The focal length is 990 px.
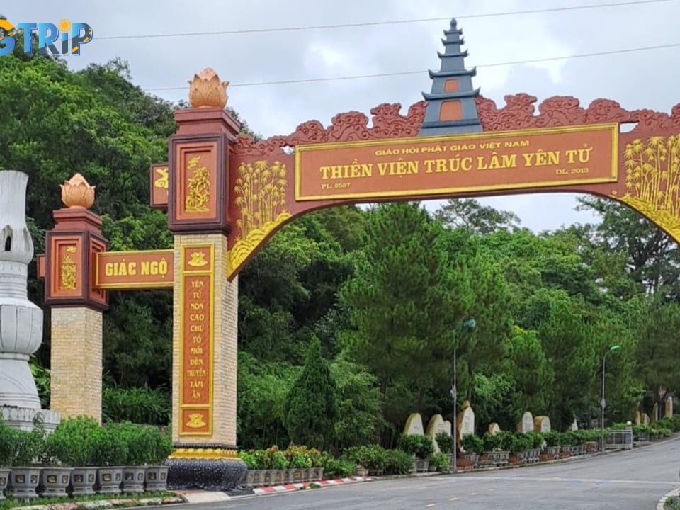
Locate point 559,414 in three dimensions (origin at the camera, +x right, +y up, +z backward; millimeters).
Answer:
(10054, -7269, -44977)

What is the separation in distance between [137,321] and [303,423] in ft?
23.8

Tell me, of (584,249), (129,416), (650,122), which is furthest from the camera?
(584,249)

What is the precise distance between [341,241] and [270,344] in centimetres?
941

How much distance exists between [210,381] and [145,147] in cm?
1451

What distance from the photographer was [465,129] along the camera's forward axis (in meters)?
17.3

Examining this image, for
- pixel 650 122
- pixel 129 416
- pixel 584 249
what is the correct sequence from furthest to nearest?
pixel 584 249 > pixel 129 416 > pixel 650 122

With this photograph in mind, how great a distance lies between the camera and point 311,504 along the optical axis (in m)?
14.6

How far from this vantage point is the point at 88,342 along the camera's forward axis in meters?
19.3

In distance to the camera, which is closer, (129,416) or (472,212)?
(129,416)

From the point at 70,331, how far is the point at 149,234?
1032 cm

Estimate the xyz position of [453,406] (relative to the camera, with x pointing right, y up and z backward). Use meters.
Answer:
(3.60, -4.80, -31.14)

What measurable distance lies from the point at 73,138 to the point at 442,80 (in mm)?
14963

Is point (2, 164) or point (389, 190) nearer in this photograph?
point (389, 190)

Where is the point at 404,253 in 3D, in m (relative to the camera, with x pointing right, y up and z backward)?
(1.79, 0.03, -27.27)

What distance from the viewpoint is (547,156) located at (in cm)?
1691

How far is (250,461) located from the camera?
19172 mm

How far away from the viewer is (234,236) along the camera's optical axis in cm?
1824

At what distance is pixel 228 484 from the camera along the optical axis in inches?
685

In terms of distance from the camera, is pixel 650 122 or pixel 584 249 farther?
pixel 584 249

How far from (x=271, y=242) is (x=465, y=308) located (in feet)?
23.8

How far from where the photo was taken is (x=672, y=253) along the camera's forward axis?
219 ft

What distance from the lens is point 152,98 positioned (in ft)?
125
